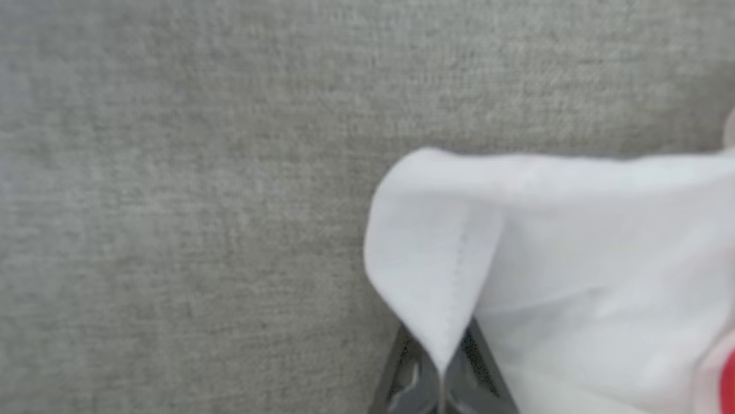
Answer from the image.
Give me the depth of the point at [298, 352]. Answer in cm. around 8.6 centimetres
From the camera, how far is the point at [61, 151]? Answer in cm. around 9.0 centimetres
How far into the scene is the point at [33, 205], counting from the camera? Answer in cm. around 9.0 centimetres
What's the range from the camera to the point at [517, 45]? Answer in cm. around 8.6 centimetres
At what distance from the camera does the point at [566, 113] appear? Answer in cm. around 8.5 centimetres
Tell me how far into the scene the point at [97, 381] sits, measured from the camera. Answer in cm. around 8.8 centimetres
